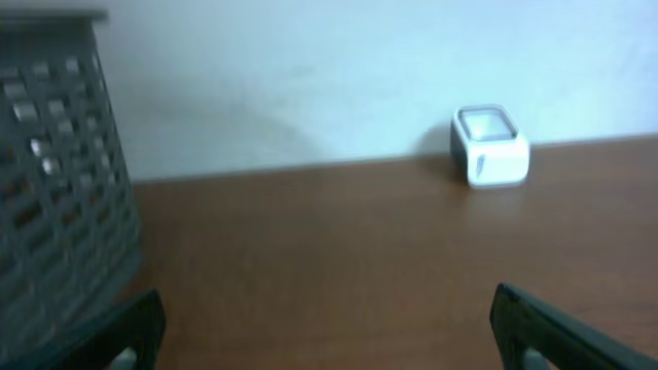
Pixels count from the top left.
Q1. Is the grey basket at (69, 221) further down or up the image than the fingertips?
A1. up

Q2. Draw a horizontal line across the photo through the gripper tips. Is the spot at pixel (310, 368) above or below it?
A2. below

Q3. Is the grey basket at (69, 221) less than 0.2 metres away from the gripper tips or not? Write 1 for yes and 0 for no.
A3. 0

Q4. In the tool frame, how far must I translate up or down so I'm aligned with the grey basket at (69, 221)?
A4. 0.086 metres down

